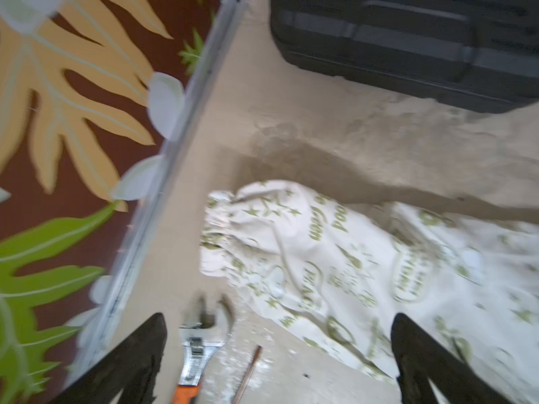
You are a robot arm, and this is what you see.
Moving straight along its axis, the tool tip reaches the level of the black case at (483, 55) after 12.8 centimeters.
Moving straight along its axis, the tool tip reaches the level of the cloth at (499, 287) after 7.9 centimeters.
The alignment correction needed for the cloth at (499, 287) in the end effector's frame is 18.9 centimeters to the right and 6.2 centimeters down.
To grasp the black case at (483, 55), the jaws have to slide right.
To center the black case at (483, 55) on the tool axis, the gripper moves 14.9 centimeters to the right and 10.1 centimeters up.
